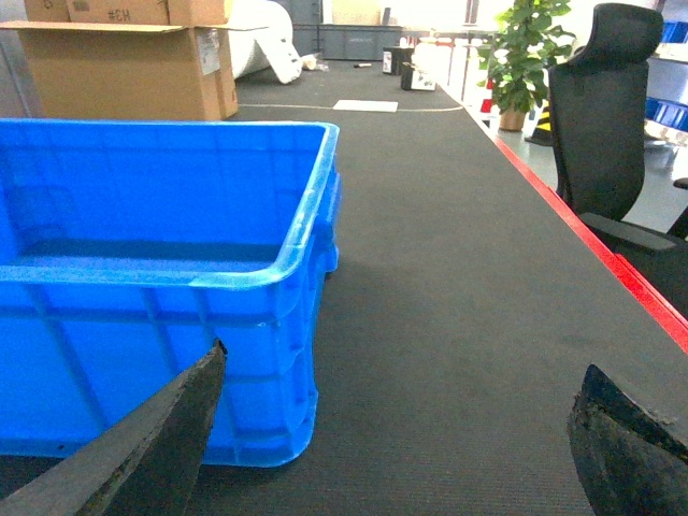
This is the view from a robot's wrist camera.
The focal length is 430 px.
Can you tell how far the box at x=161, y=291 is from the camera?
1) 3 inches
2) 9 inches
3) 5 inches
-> 2
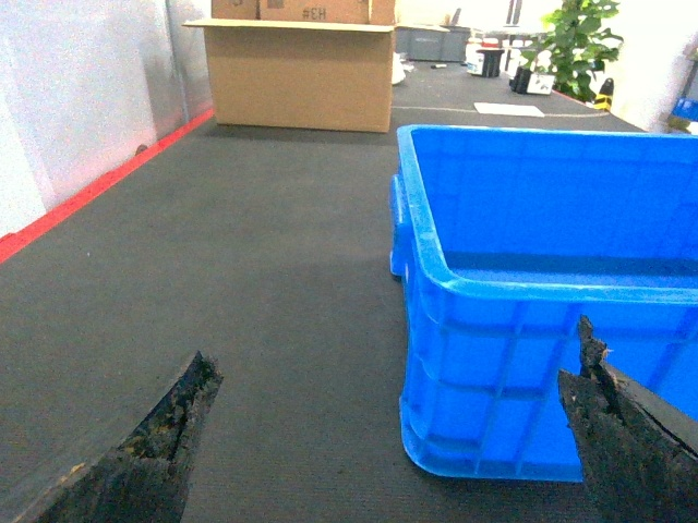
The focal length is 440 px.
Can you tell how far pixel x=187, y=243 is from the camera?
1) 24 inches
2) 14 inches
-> 1
